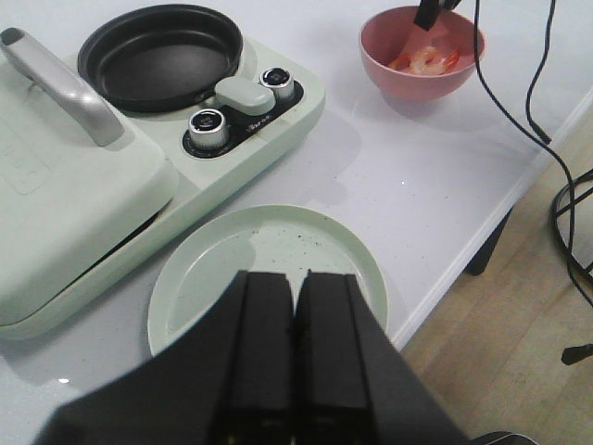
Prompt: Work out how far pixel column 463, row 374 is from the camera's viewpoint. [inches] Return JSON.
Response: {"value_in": 42.9}

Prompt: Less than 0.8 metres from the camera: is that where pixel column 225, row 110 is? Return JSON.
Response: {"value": true}

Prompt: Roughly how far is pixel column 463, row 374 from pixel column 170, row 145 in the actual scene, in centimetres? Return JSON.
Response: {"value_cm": 96.9}

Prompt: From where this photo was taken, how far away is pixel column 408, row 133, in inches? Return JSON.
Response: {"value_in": 19.4}

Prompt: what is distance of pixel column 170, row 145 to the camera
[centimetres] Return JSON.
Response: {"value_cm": 40.7}

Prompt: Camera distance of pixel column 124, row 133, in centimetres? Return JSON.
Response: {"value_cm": 34.5}

